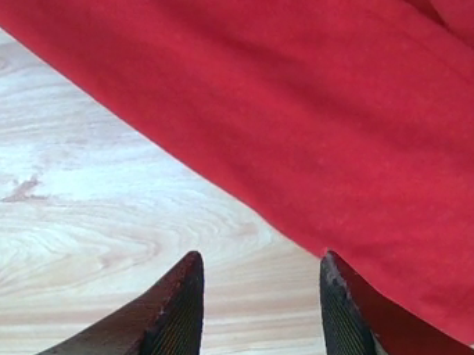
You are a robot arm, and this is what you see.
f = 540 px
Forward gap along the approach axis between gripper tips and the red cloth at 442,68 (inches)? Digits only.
3.8
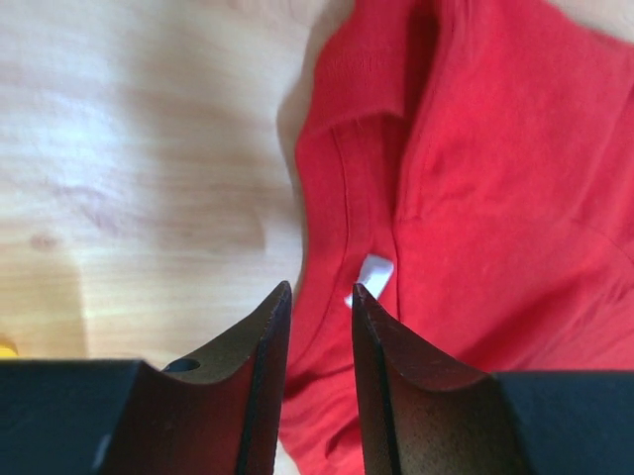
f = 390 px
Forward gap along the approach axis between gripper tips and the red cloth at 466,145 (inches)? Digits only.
1.8
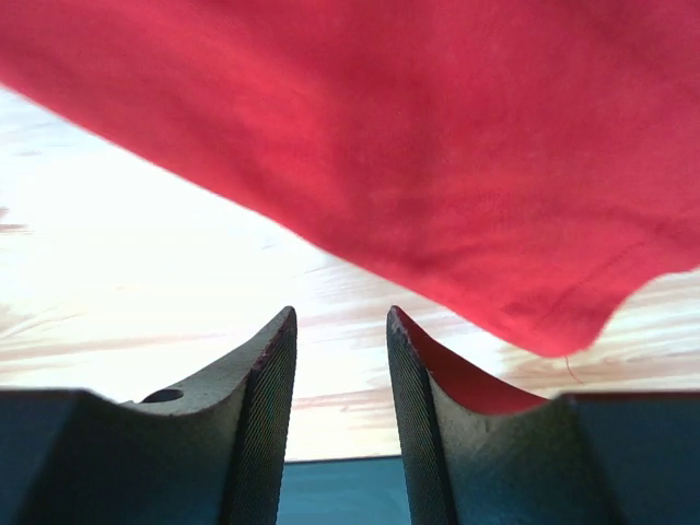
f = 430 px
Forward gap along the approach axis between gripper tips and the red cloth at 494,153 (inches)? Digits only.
1.4
